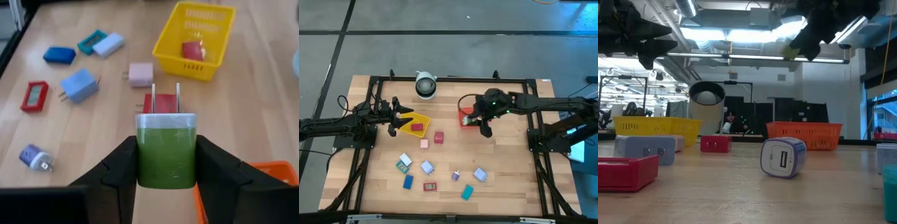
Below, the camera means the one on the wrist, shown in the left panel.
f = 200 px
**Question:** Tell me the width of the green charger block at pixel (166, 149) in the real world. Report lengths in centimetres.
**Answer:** 2.5 centimetres

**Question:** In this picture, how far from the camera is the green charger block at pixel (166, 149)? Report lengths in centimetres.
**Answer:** 8.8 centimetres

